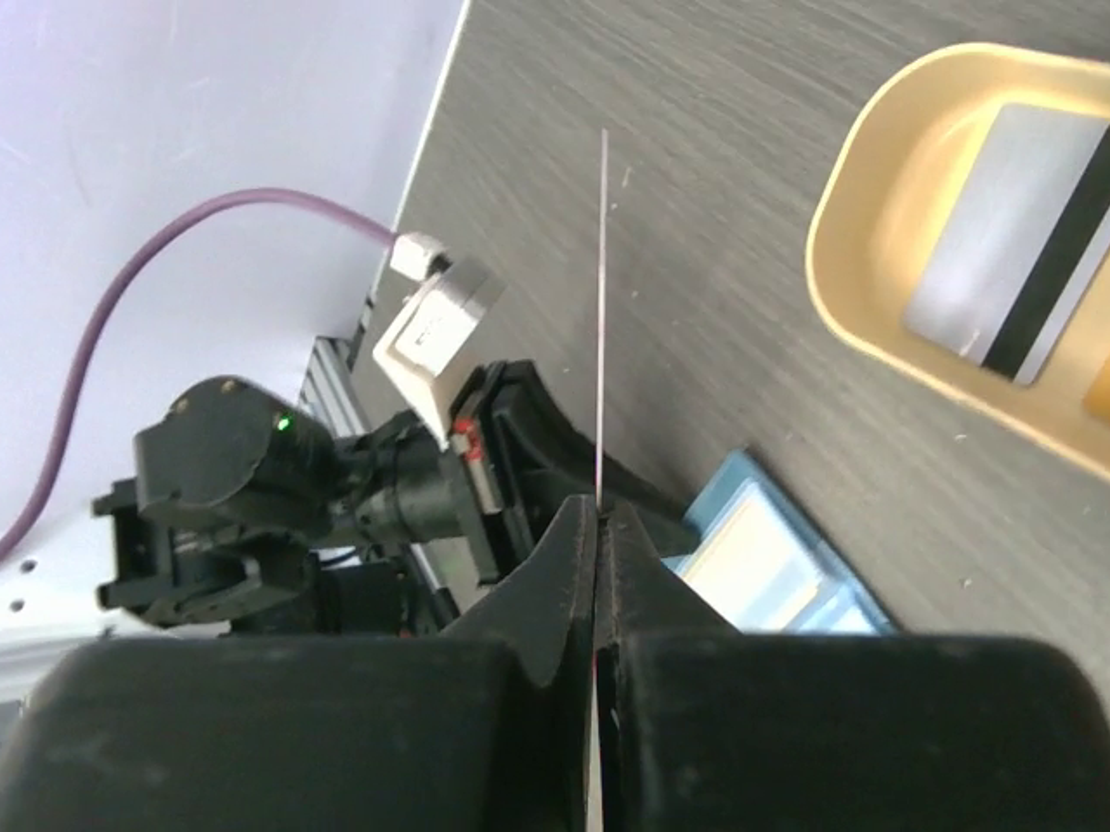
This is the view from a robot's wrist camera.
> What depth does the camera see the whitish credit card seen at column 1065, row 163 at? Use cm.
24.6
> Looking at the picture, what's the actual width of the whitish credit card seen at column 1065, row 163? Use cm.
5.3
